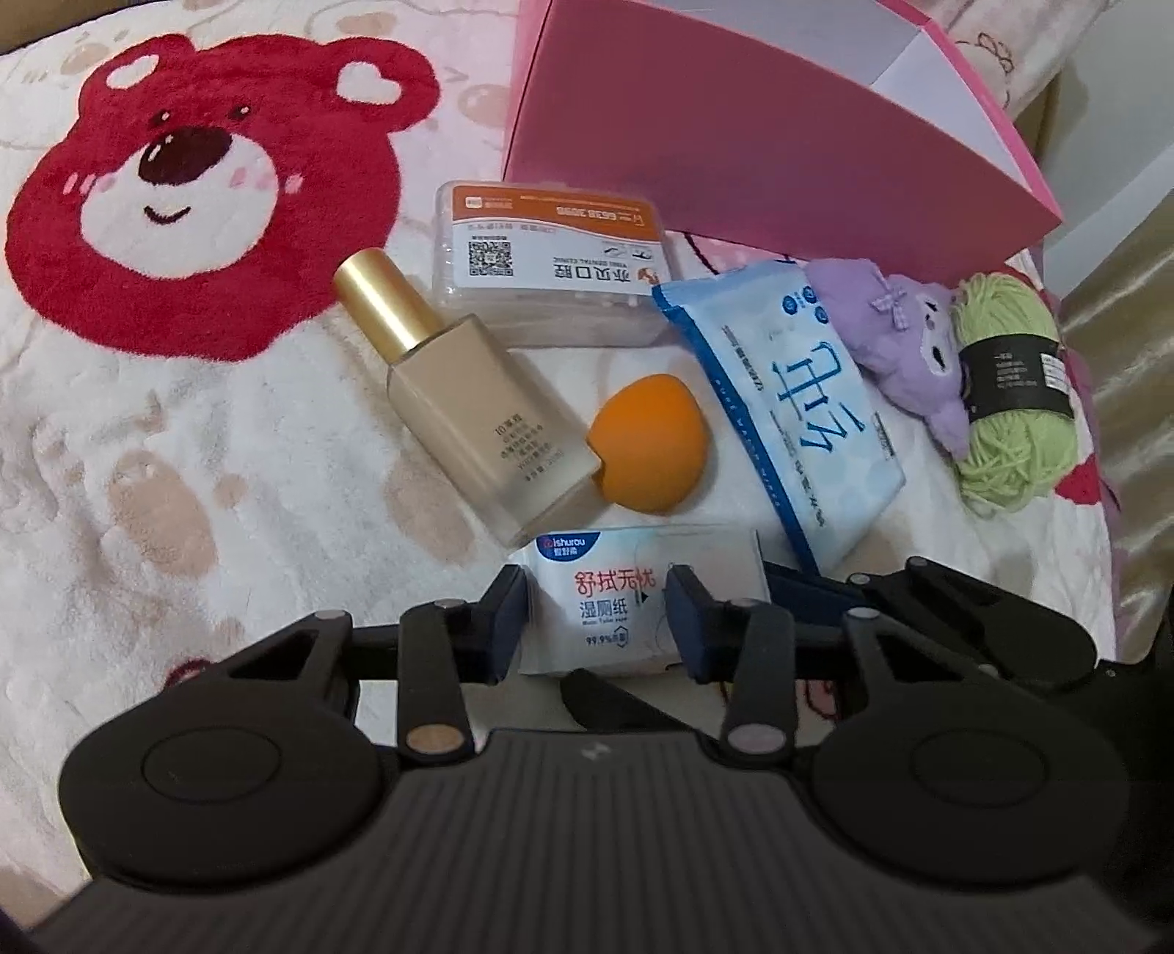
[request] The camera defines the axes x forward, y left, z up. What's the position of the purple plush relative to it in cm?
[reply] 22.3, -14.2, 5.8
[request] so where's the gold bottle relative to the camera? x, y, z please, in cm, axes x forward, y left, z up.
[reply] 15.5, 2.5, 0.4
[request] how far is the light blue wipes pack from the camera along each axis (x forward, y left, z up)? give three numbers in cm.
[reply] 19.8, -7.4, 3.0
